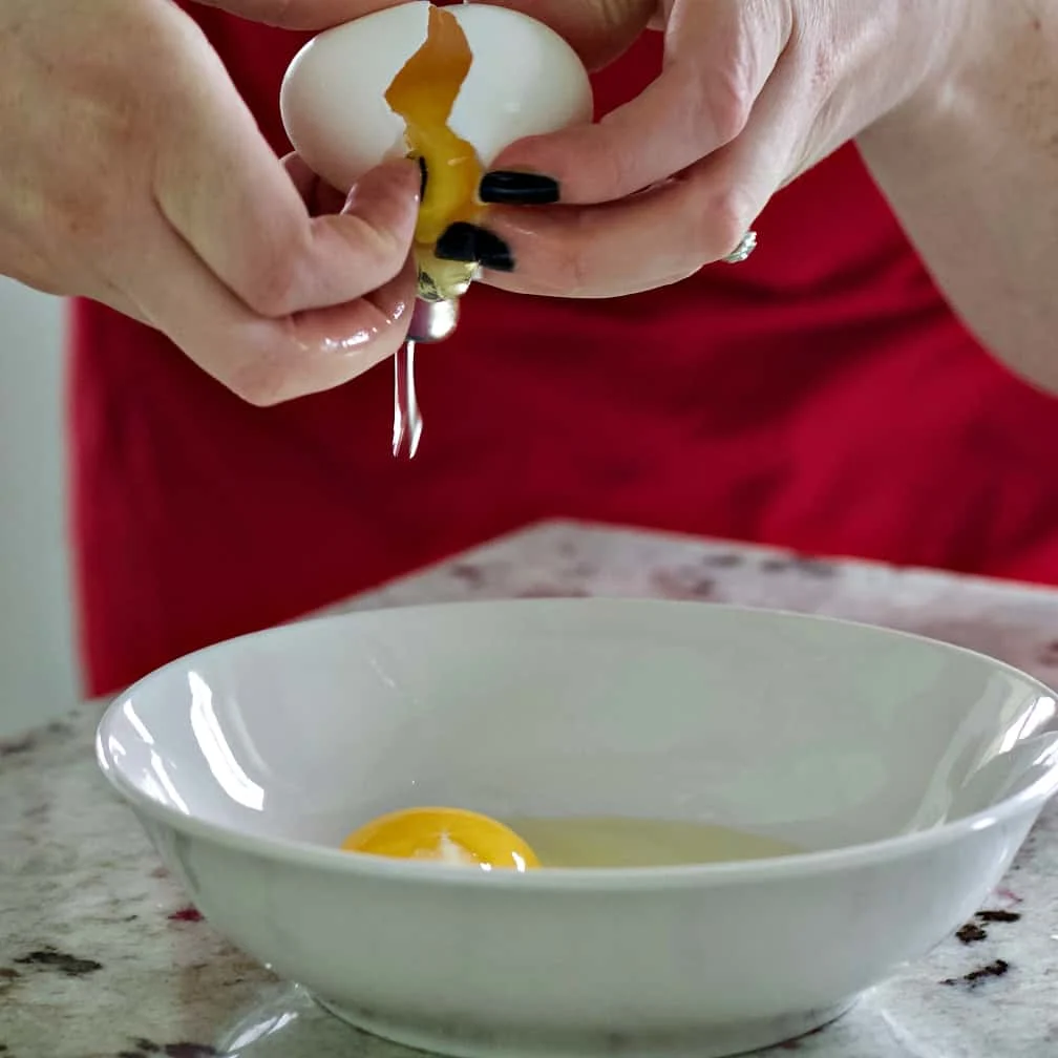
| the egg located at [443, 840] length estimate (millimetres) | 38 |
